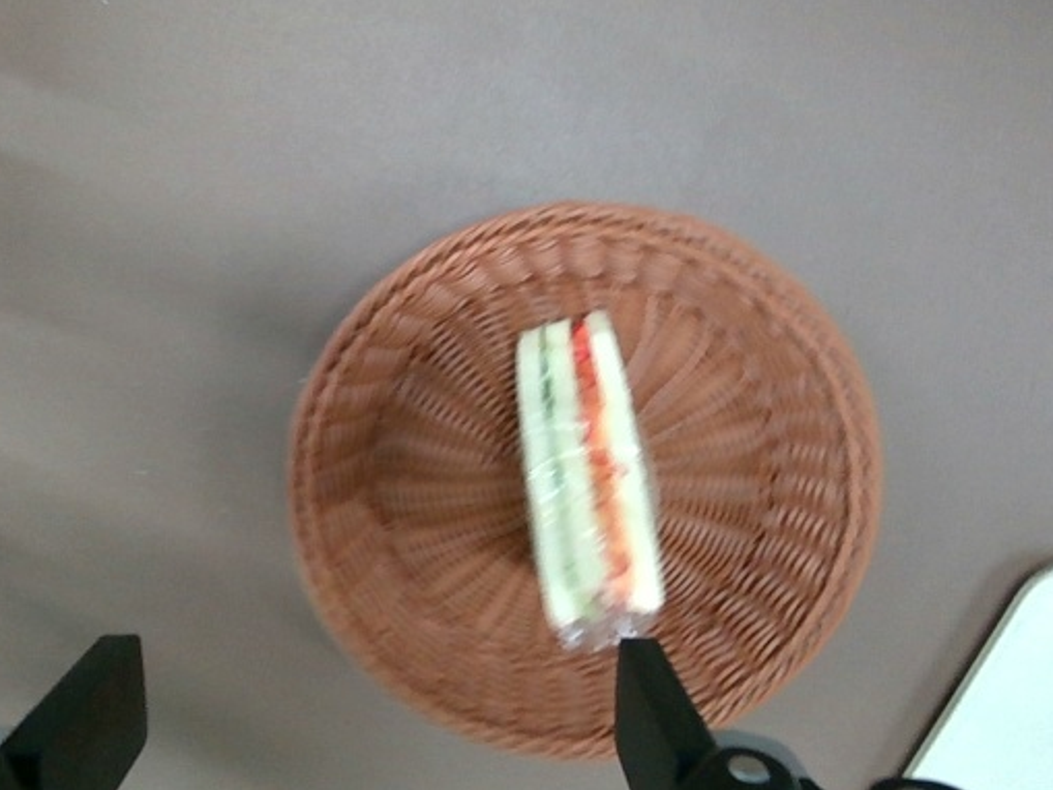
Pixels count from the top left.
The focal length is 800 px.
The physical width of the sandwich comes out to 55 millimetres.
Relative to the camera, the sandwich sits at a depth of 356 millimetres.
Physically, the sandwich is about 158 millimetres in length.
The camera is separated from the tray by 473 millimetres.
